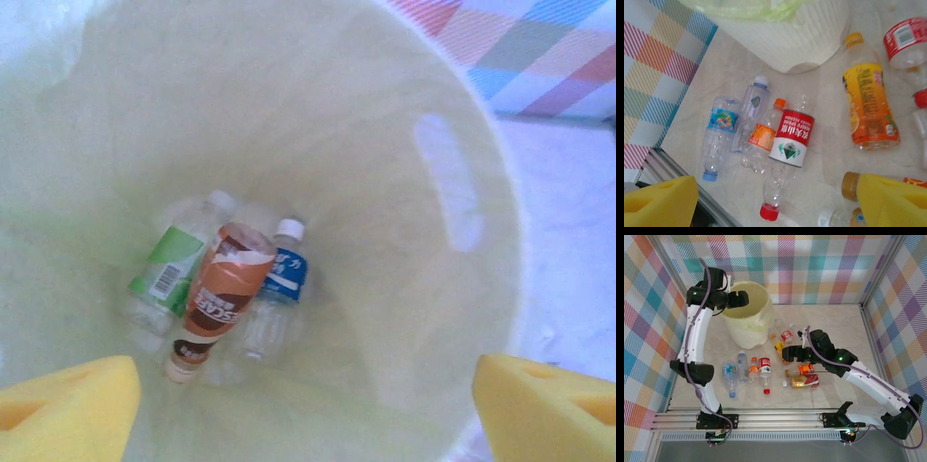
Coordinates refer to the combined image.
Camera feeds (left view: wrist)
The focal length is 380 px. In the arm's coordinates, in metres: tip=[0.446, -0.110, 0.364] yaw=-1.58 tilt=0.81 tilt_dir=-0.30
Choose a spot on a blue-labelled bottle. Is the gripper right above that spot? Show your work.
Blue-labelled bottle: pixel (283, 274)
Going straight down, the gripper lands at: (213, 360)
Error right in the picture ≈ 0.062 m
Error up in the picture ≈ 0.084 m
Picture right, in the arm's axes = (cos(yaw), sin(yaw)) = (cos(-1.58), sin(-1.58)) = (-0.009, -1.000)
Picture up, in the arm's axes = (-sin(yaw), cos(yaw)) = (1.000, -0.009)
Move = error right × picture right + error up × picture up = 0.062 × (-0.009, -1.000) + 0.084 × (1.000, -0.009) = (0.083, -0.063) m
Goal = tip + move = (0.446, -0.110) + (0.083, -0.063) = (0.529, -0.173) m
Length of the move = √(0.083² + (-0.063)²) = 0.104 m
Lined up (within 0.02 m)? 0.104 ≥ 0.02, so no
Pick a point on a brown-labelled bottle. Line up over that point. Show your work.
Brown-labelled bottle: pixel (227, 289)
Going straight down, the gripper lands at: (213, 360)
Error right in the picture ≈ 0.002 m
Error up in the picture ≈ 0.059 m
Picture right, in the arm's axes = (cos(yaw), sin(yaw)) = (cos(-1.58), sin(-1.58)) = (-0.009, -1.000)
Picture up, in the arm's axes = (-sin(yaw), cos(yaw)) = (1.000, -0.009)
Move = error right × picture right + error up × picture up = 0.002 × (-0.009, -1.000) + 0.059 × (1.000, -0.009) = (0.059, -0.003) m
Goal = tip + move = (0.446, -0.110) + (0.059, -0.003) = (0.505, -0.113) m
Length of the move = √(0.059² + (-0.003)²) = 0.059 m
Lined up already (within 0.02 m)? 0.059 ≥ 0.02, so no
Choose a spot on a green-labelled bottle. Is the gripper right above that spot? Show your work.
Green-labelled bottle: pixel (166, 274)
Going straight down, the gripper lands at: (213, 360)
Error right in the picture ≈ -0.052 m
Error up in the picture ≈ 0.078 m
Picture right, in the arm's axes = (cos(yaw), sin(yaw)) = (cos(-1.58), sin(-1.58)) = (-0.009, -1.000)
Picture up, in the arm's axes = (-sin(yaw), cos(yaw)) = (1.000, -0.009)
Move = error right × picture right + error up × picture up = -0.052 × (-0.009, -1.000) + 0.078 × (1.000, -0.009) = (0.078, 0.051) m
Goal = tip + move = (0.446, -0.110) + (0.078, 0.051) = (0.524, -0.059) m
Length of the move = √(0.078² + 0.051²) = 0.093 m
Lined up (within 0.02 m)? 0.093 ≥ 0.02, so no
